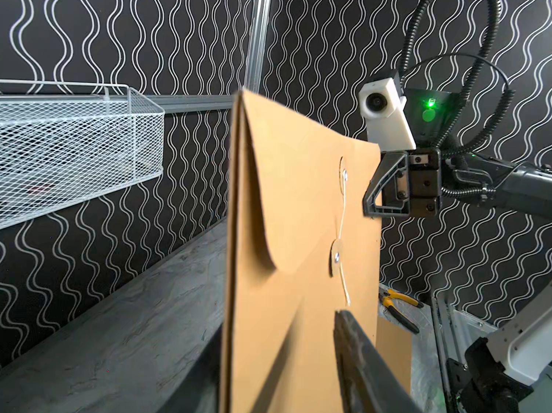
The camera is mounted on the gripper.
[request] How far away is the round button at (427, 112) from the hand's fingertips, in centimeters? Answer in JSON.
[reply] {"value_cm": 23.9}
